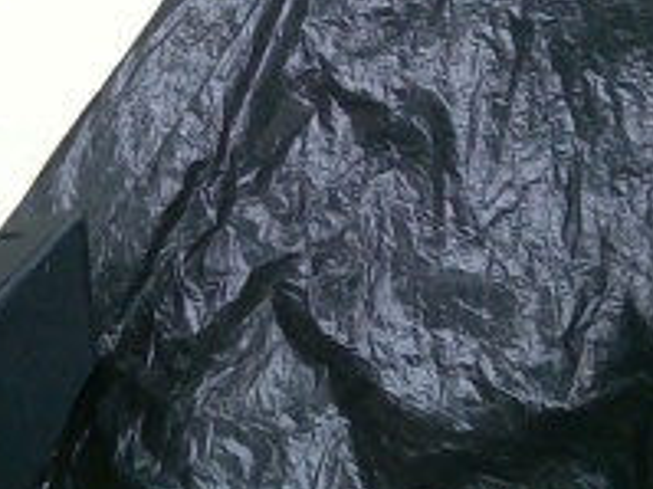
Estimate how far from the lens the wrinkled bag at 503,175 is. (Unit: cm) 11.6 cm
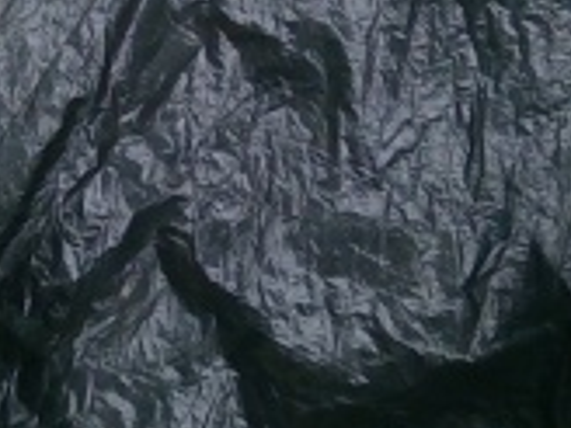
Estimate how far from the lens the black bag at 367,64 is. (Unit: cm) 12.1 cm
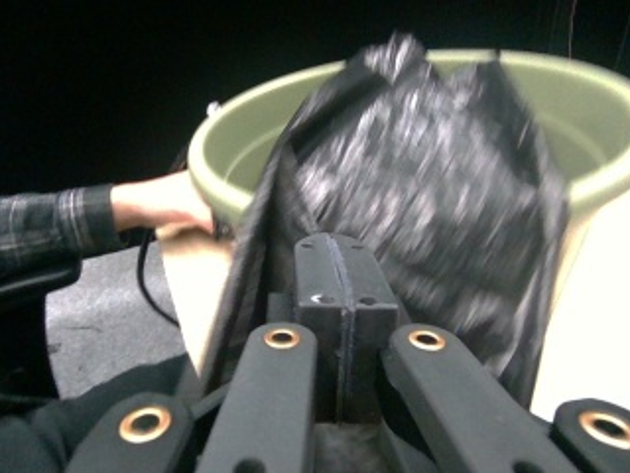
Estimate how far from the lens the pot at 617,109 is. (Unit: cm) 21.0 cm
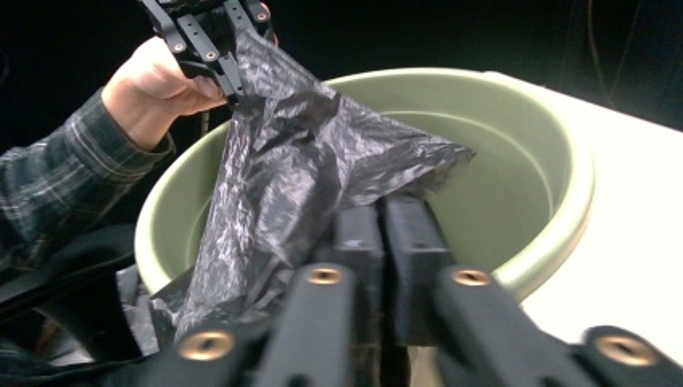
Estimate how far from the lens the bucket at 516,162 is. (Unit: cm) 20.4 cm
